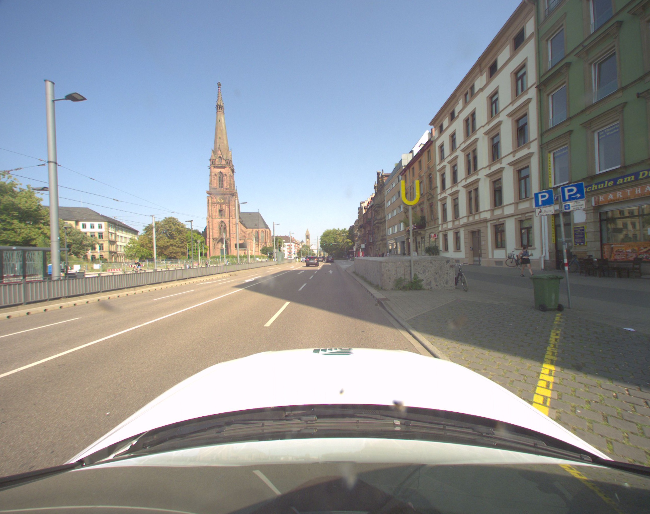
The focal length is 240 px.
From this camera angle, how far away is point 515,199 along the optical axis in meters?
17.3

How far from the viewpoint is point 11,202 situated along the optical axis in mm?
46889

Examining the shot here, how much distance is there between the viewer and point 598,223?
40.2 feet

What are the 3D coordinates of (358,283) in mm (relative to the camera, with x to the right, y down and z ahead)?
(1611, 1554, 13527)

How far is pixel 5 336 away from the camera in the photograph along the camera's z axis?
18.2 ft

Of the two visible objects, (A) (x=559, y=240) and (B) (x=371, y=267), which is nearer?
(B) (x=371, y=267)

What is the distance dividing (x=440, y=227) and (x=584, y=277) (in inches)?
732

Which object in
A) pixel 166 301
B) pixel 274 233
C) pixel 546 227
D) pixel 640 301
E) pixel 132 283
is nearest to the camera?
pixel 640 301

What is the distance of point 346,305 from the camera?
7.59 m

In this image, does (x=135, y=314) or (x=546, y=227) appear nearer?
(x=135, y=314)

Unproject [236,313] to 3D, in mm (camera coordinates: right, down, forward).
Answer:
(-2621, 1604, 6828)

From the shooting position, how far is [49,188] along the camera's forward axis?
390 inches

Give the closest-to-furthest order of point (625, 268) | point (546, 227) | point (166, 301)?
1. point (166, 301)
2. point (625, 268)
3. point (546, 227)

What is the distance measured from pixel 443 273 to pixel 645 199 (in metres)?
9.28

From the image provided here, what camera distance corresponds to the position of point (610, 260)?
11.9 meters

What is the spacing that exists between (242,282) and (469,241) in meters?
20.4

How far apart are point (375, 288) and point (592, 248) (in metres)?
11.7

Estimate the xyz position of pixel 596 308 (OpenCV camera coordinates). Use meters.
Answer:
(6.87, 1.35, 6.26)

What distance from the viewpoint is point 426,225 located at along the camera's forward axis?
3271 cm

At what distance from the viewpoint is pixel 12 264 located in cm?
1670

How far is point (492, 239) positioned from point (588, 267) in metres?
8.77

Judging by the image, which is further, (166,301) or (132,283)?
(132,283)

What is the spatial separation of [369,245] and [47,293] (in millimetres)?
68097
